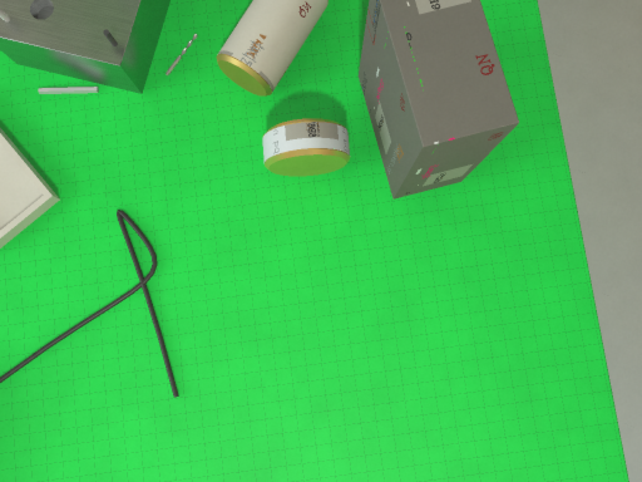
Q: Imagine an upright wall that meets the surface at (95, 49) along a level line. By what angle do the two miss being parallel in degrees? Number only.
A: 90
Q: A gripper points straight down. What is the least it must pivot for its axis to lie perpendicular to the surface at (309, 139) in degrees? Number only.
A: 5
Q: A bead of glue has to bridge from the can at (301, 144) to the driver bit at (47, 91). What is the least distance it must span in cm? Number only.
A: 19.7
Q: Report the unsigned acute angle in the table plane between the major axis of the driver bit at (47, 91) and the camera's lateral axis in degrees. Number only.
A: 1
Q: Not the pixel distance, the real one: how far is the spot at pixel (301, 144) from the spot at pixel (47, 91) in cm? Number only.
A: 29.9
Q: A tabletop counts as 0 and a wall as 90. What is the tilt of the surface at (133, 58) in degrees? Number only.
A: 90
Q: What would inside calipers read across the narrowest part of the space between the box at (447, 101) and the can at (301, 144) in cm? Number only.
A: 3.3
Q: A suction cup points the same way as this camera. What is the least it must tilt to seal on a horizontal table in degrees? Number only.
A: 8
